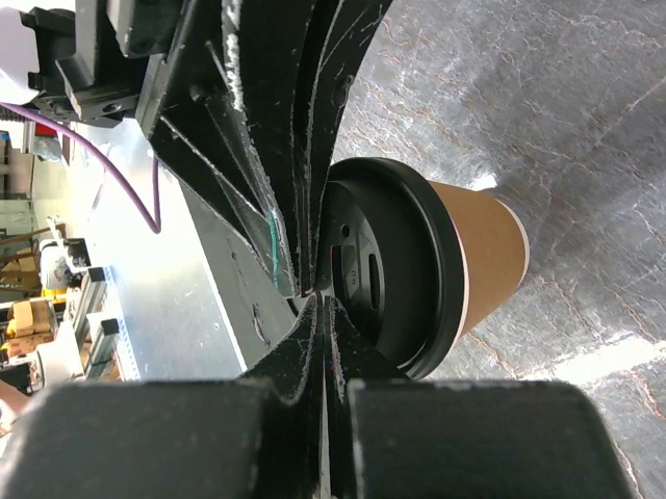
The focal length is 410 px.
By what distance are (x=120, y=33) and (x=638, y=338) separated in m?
0.215

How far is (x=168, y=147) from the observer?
0.146 m

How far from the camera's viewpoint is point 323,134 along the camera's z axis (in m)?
0.124

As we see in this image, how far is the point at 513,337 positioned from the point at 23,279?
4735 mm

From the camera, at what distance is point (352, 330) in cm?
10.9

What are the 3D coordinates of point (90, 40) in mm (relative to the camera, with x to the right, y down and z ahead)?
(-65, -57, 108)

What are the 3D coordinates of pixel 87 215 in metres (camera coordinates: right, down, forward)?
(-0.490, -0.070, 0.814)

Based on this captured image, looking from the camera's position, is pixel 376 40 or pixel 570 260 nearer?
pixel 570 260

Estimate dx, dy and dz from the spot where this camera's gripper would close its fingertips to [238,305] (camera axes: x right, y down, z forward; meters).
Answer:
(-0.091, 0.034, 0.260)

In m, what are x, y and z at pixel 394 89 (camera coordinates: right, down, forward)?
(0.039, -0.099, 0.249)

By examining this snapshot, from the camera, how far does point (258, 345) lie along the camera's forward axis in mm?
388

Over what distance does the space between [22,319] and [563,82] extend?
3.753 metres

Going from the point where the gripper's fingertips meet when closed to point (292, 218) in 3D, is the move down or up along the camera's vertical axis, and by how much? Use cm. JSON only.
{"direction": "up", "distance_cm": 3.1}

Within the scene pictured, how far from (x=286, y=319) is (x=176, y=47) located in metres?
0.277

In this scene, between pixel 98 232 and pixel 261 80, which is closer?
pixel 261 80

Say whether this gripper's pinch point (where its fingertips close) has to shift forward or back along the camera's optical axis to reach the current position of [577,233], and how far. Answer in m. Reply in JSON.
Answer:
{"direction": "forward", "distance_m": 0.036}

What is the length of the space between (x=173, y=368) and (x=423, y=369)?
1.679 feet

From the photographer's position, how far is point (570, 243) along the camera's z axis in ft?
0.614

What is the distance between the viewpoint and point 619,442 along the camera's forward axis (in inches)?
7.12

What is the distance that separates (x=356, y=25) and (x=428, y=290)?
79 millimetres

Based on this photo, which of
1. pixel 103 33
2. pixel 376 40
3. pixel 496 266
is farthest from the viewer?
pixel 376 40

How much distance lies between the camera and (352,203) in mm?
133

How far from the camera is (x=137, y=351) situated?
2.205ft

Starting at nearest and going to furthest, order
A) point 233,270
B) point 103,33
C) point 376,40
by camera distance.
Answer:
point 103,33
point 376,40
point 233,270

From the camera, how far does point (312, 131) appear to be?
121 millimetres

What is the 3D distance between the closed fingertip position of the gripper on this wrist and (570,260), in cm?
12.1

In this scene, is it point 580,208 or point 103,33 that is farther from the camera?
point 580,208
